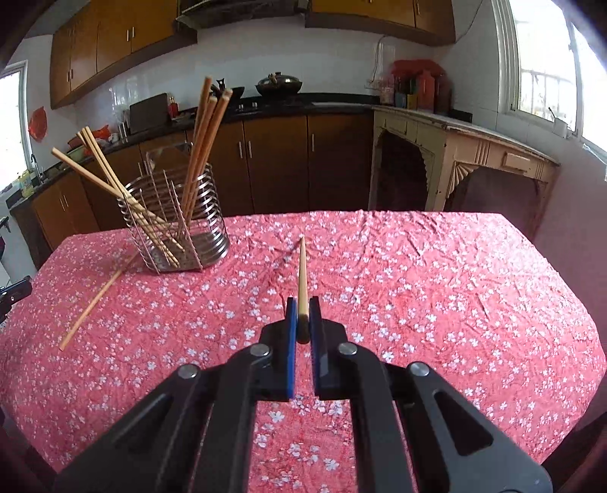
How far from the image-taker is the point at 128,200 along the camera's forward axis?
0.831ft

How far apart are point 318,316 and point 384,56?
2.139 m

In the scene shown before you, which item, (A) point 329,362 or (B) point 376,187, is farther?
(B) point 376,187

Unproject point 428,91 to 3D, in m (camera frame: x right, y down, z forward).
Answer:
(0.892, -1.112, 1.202)

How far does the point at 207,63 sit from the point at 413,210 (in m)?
1.863

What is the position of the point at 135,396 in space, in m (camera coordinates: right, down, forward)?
(-0.171, 0.152, 0.155)

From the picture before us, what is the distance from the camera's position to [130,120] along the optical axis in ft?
4.675

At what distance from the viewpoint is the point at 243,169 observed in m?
1.376

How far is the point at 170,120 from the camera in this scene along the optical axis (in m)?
1.499

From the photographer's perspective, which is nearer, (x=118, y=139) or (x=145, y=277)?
(x=145, y=277)

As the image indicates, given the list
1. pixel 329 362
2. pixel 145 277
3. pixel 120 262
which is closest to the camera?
pixel 329 362

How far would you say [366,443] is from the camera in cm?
4.0

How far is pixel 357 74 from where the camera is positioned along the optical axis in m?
1.463

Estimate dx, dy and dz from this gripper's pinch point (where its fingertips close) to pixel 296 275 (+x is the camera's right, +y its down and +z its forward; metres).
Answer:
(-0.009, -0.001, 0.175)

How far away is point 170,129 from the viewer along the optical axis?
116.9 cm

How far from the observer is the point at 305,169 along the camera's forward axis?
1405mm

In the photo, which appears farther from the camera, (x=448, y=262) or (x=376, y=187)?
(x=376, y=187)

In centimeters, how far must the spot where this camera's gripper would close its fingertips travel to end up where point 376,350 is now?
12.7

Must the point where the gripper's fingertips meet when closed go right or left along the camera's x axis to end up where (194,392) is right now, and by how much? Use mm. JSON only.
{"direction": "left", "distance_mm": 35}

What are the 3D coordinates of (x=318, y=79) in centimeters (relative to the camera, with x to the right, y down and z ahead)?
(12.2, -132.1, 149.0)

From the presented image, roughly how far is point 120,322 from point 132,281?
8.3 cm

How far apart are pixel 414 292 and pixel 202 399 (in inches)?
10.81

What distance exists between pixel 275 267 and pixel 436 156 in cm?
64.1

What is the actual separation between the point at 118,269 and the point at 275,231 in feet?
0.965

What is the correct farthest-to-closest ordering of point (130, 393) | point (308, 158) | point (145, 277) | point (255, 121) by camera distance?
point (308, 158)
point (255, 121)
point (145, 277)
point (130, 393)

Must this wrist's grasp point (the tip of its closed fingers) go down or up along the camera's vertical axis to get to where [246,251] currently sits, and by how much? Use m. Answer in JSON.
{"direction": "up", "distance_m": 0.031}

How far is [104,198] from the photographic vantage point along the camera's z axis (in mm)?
1363
